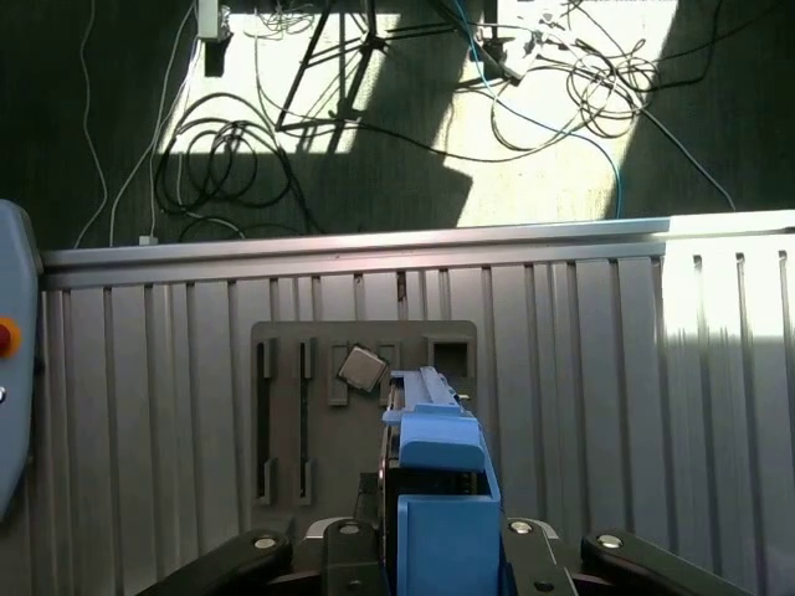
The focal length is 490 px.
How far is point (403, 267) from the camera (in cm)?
46.0
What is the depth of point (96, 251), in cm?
46.4
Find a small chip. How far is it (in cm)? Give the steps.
Location: (363, 369)
Opposite edges: (345, 359), (379, 380)
Apparent size = √((379 - 345)² + (380 - 359)²) = 40 px
Actual size ≈ 3.5 cm
Depth = focal length · actual size / apparent size = 490 · 3.5 / 40 = 42.9 cm
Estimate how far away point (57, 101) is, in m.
1.352
